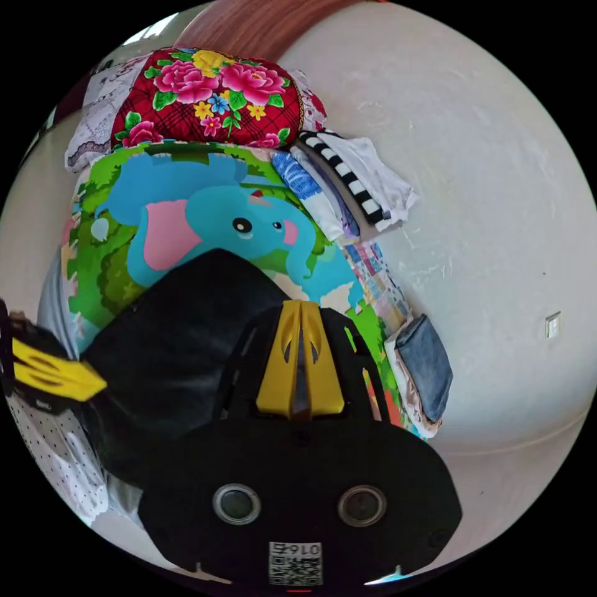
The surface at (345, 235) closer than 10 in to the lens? Nope
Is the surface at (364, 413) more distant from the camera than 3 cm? Yep
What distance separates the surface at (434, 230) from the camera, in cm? 51.2 cm
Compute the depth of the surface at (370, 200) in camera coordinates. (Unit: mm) 397 mm
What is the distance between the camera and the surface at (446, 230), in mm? 480 mm
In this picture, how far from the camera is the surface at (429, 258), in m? 0.567 m
